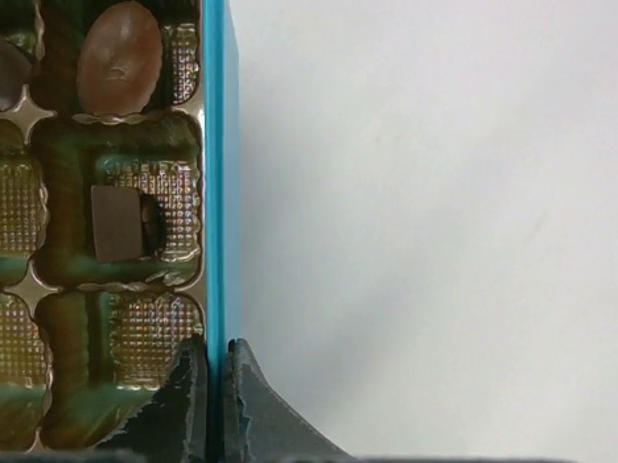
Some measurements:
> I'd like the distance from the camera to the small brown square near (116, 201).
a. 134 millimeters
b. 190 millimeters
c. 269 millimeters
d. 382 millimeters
b
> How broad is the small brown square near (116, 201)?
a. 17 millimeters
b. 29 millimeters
a
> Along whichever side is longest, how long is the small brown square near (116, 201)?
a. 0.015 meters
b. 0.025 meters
b
